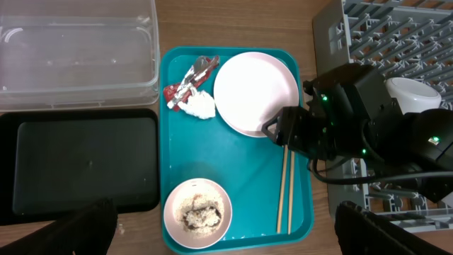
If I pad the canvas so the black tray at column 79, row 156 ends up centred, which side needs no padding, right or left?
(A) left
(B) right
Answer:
B
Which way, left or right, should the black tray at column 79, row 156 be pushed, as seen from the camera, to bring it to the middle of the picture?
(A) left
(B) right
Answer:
B
